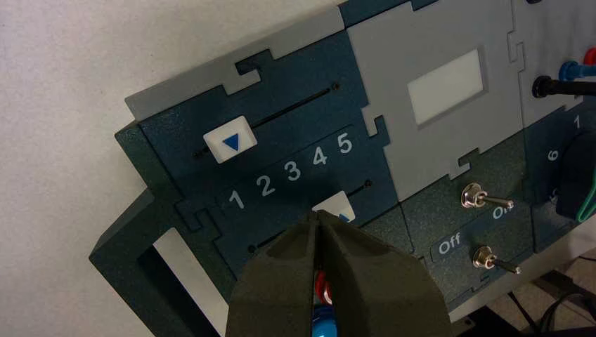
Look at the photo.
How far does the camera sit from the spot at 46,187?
19.1 centimeters
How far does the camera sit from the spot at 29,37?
16.9 centimeters
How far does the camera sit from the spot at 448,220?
19.3 centimeters
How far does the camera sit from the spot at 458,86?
16.8 centimeters
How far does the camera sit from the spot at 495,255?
20.7 centimeters
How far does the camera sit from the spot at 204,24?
19.5 centimeters
